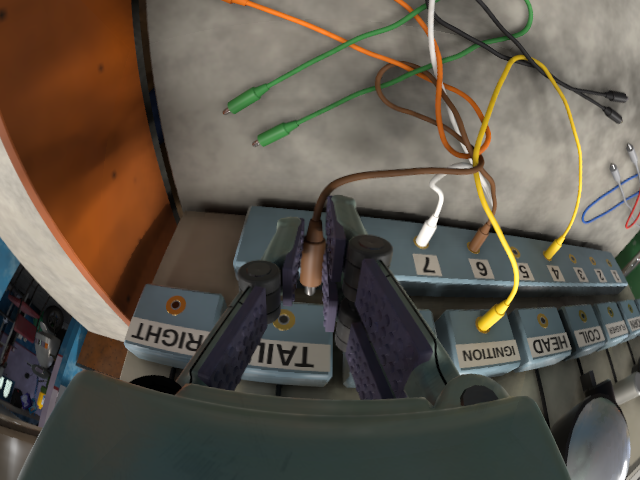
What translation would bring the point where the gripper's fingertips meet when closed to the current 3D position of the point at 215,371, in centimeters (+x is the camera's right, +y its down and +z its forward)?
(-2.1, 2.6, -7.3)

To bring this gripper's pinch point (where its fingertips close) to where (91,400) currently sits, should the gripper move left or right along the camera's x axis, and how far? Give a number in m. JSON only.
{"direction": "left", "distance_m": 0.032}

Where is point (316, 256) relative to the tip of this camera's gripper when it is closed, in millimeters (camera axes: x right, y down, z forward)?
(1, 3, 9)

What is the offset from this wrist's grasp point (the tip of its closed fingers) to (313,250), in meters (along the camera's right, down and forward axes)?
(0.000, 0.000, 0.008)

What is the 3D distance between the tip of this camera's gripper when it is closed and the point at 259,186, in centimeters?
16.7

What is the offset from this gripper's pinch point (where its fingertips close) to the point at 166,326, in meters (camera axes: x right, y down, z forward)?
(-0.109, 0.058, 0.047)

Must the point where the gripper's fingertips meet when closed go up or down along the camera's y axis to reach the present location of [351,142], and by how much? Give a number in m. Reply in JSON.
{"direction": "up", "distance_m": 0.091}

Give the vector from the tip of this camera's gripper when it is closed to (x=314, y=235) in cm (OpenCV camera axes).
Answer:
(0.0, -0.7, 0.6)

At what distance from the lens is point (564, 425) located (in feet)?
0.399

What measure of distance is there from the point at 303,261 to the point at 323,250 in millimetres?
12

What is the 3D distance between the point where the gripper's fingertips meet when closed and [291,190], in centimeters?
16.0

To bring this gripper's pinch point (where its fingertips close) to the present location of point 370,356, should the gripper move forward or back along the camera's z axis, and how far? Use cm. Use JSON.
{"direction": "back", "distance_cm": 5.0}

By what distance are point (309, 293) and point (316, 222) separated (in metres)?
0.043

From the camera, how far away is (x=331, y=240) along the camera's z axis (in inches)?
3.96

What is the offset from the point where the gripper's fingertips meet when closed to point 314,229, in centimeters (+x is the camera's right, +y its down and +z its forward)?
(0.0, -1.0, 0.5)

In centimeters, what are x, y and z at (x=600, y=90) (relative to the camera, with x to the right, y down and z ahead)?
(28.6, -15.2, 15.2)

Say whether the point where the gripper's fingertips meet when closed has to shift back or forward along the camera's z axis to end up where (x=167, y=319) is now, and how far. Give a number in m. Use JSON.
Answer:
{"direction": "forward", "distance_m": 0.051}

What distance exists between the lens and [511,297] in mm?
174

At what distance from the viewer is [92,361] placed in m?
1.889
